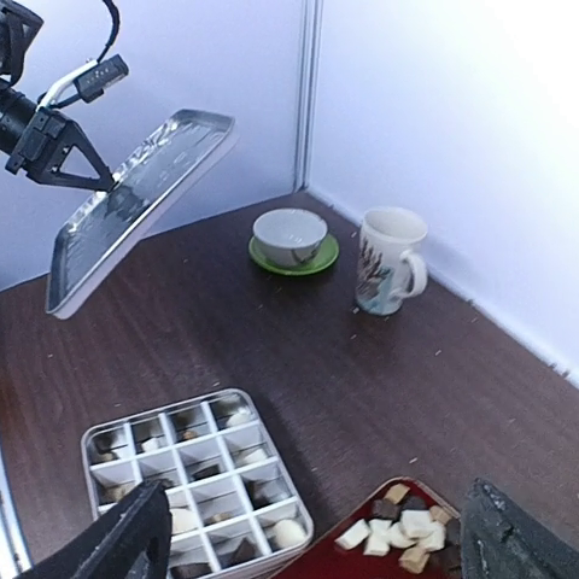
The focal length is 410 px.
Question: If the robot picked up the tray at (327, 561), would it need to carry it left or right to reach the white divided box at (206, 446)? Format: JSON
Answer: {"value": "left"}

Question: Horizontally in the photo, is the path from the white divided box at (206, 446) to the chocolate at (382, 509) to the right or to the left? Format: JSON
Answer: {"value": "right"}

Question: To narrow the gap to the chocolate at (382, 509), which vertical direction should the gripper move in the picture? Format: JSON
Answer: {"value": "down"}

Question: in the picture, is the white divided box at (206, 446) down or up relative to the tray at (327, 561)? Format: JSON
Answer: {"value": "up"}

